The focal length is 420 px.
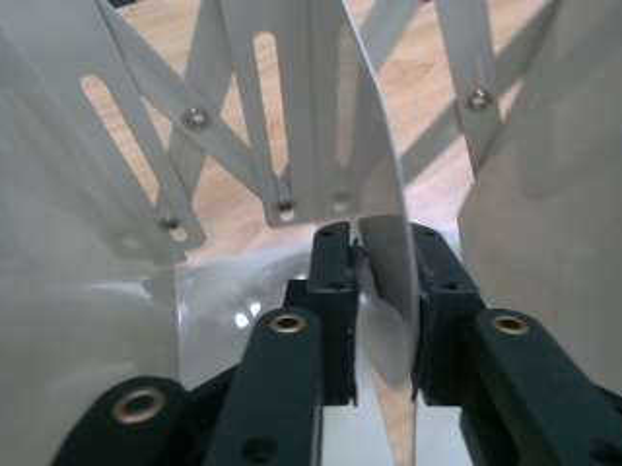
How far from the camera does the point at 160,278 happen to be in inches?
8.46

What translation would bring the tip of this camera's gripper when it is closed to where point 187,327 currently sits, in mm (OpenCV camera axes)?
(-76, 39, 95)

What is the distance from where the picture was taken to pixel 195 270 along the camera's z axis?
0.726 ft

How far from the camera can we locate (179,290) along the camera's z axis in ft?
0.711

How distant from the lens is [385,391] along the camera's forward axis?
7.40 inches

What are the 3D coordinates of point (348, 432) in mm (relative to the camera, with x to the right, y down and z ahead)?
(16, 86, 180)

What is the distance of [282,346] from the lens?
66 millimetres

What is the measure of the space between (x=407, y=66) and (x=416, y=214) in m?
0.127

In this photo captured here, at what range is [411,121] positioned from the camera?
0.271 meters

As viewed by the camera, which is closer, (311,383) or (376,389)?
(311,383)

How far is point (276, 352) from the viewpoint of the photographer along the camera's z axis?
6.4 cm

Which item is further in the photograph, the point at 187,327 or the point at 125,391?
the point at 187,327

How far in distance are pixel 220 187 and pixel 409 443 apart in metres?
0.165

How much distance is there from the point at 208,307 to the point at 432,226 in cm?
12.6

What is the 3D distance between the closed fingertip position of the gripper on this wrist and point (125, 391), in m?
0.068

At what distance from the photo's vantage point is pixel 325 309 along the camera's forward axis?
78 mm

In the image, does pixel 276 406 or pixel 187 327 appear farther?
pixel 187 327

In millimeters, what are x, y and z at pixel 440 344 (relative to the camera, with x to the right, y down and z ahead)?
(24, 21, 78)

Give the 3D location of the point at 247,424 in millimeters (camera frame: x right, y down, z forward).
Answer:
(-8, 23, 51)

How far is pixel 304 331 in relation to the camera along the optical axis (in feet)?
0.227

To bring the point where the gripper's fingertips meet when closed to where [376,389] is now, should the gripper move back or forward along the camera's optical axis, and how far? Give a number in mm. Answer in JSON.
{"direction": "forward", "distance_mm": 77}

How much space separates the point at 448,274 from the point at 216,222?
6.80 inches

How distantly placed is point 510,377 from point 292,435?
31 mm
